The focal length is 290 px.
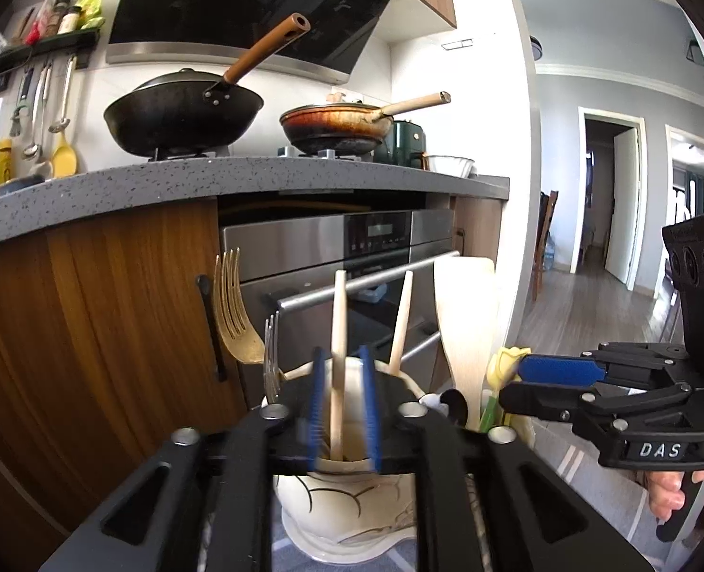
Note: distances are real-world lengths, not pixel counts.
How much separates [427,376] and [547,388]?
791 millimetres

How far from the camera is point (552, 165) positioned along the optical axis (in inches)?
101.14

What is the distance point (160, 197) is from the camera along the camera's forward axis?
0.779ft

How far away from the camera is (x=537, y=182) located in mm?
966

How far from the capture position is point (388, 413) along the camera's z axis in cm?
7.7

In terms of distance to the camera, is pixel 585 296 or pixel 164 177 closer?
pixel 164 177

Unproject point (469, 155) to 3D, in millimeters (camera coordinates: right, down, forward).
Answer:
(478, -526, 1034)

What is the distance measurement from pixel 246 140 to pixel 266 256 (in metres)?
0.670

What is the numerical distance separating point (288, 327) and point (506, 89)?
113.2 centimetres

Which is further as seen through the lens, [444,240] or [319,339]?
[444,240]

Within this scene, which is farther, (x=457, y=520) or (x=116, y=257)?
(x=116, y=257)

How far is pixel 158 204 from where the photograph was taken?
0.260m

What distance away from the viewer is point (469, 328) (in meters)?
0.192

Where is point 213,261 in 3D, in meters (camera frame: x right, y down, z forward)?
(-0.169, -0.029, 0.327)

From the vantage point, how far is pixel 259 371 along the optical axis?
415mm

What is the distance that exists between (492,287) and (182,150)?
1.895ft

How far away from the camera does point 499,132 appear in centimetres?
90.5

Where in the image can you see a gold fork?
[235, 312]

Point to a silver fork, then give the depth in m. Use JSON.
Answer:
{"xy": [271, 349], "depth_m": 0.133}
